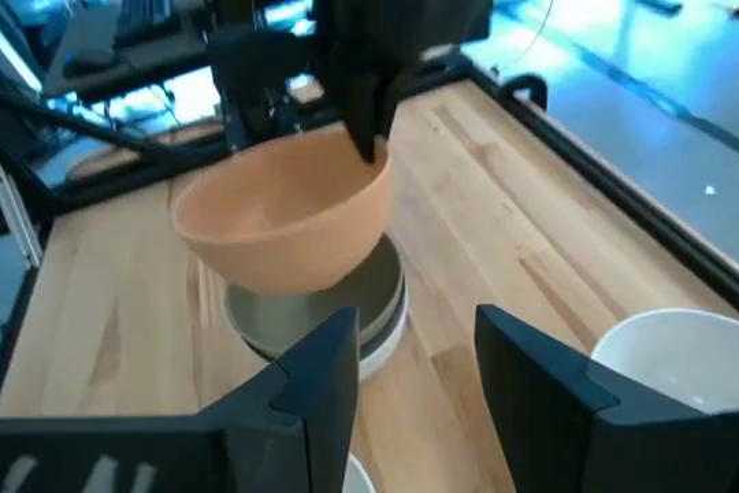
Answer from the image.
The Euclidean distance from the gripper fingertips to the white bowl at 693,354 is 335 mm.
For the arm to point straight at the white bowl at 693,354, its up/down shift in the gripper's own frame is 142 mm down.
